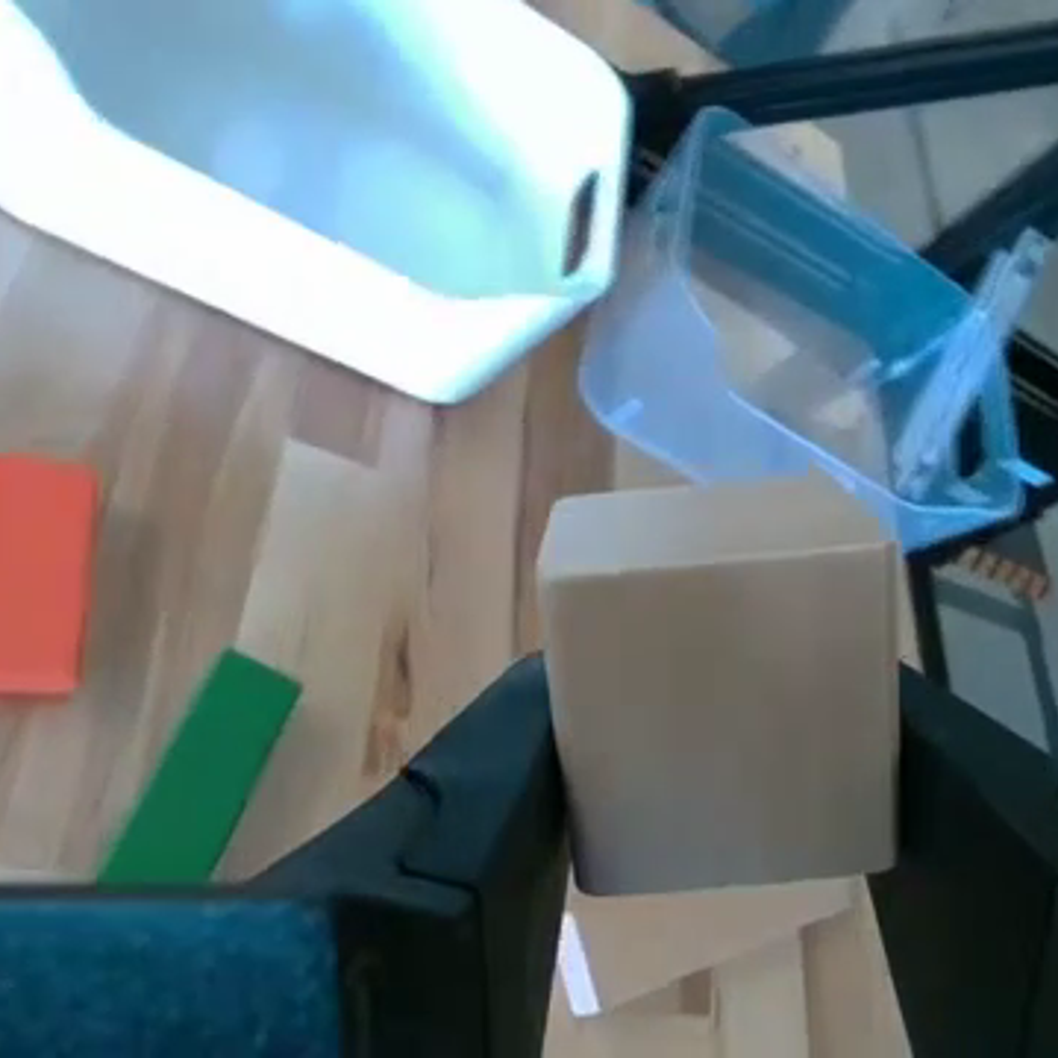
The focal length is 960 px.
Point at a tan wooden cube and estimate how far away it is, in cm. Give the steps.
Location: (724, 683)
Edges: (552, 695), (898, 678)
Size in the image = √((898 − 552)² + (695 − 678)²) = 346 px
Actual size ≈ 3.0 cm
Distance from the camera = focal length × actual size / size in the image = 960 × 3.0 / 346 = 8.3 cm
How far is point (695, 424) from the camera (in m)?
0.402
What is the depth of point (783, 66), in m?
0.435
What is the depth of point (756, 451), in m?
0.408
